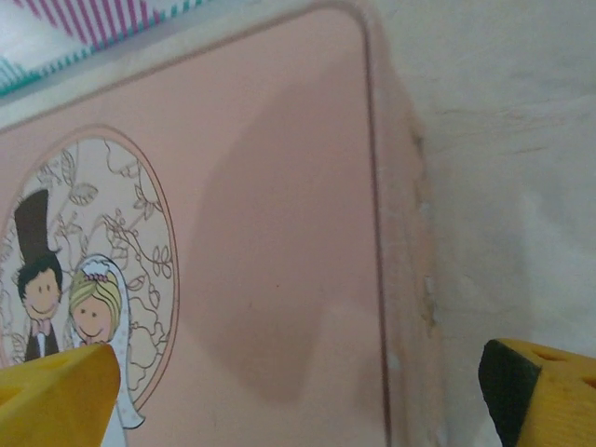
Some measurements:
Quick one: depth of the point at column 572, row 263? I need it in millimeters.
138 millimeters
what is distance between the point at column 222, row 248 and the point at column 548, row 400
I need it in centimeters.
8.5 centimeters
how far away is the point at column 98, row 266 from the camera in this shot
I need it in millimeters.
134 millimeters
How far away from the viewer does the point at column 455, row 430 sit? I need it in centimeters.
15.1 centimeters
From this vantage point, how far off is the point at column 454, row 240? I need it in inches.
6.2 inches
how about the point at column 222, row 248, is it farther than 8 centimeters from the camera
yes
